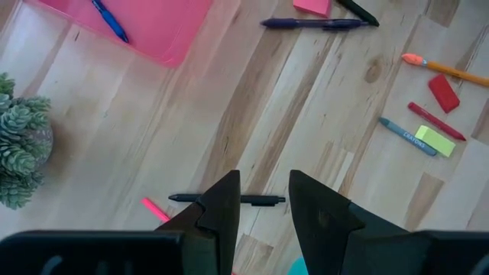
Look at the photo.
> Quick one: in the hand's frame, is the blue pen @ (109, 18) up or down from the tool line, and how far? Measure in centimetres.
9.3 centimetres up.
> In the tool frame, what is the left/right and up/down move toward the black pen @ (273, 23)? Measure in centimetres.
2.5 centimetres to the right and 8.8 centimetres up.
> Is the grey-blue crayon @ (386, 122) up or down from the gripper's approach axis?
Down.
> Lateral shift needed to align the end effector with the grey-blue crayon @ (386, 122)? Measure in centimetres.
17.4 centimetres to the right.
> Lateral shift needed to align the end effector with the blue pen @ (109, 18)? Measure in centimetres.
18.1 centimetres to the left.
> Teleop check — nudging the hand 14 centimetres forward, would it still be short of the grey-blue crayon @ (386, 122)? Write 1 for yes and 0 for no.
1
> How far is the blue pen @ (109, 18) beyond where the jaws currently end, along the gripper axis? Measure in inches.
9.5 inches.
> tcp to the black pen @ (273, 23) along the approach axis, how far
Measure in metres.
0.256 metres.
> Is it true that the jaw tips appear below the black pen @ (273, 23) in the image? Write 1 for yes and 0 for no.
1.
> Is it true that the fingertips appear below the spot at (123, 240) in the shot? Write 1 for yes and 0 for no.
0.
